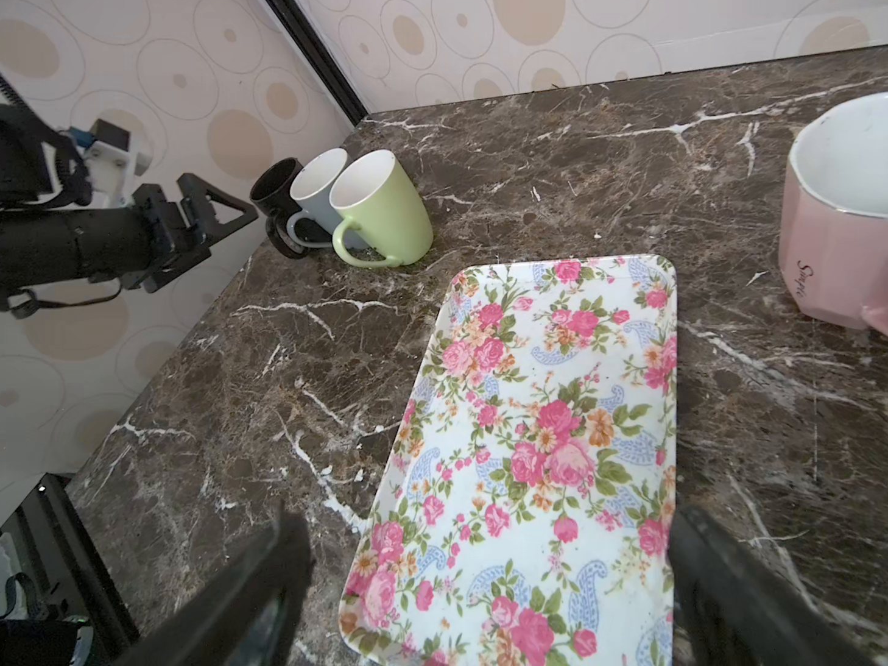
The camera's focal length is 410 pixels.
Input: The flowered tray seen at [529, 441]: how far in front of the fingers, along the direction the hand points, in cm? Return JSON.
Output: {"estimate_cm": 16.5}
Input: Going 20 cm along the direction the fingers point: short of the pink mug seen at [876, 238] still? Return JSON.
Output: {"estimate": false}
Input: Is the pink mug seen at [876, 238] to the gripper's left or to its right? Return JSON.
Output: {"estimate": "right"}
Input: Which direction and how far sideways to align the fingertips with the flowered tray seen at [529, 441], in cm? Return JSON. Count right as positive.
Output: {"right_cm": 3.0}
